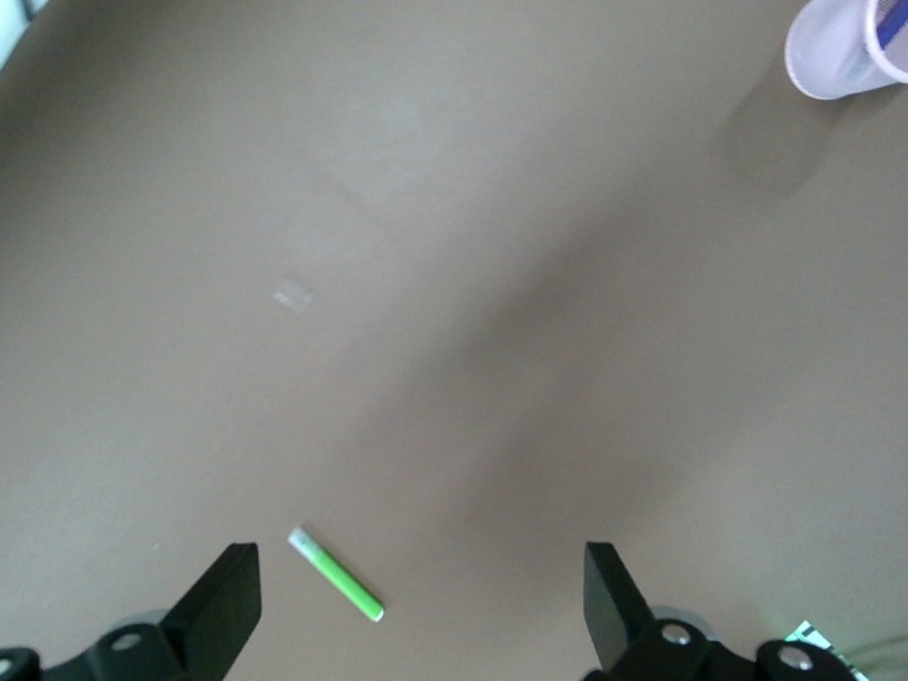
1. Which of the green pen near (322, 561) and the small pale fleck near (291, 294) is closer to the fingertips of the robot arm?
small pale fleck
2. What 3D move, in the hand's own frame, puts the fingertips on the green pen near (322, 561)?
128 mm to the left, 189 mm down and 375 mm forward
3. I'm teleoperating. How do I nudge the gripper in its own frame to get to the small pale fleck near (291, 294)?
139 mm to the left, 80 mm up and 333 mm forward
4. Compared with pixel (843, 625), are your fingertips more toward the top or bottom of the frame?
top
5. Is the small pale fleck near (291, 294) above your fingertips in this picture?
yes
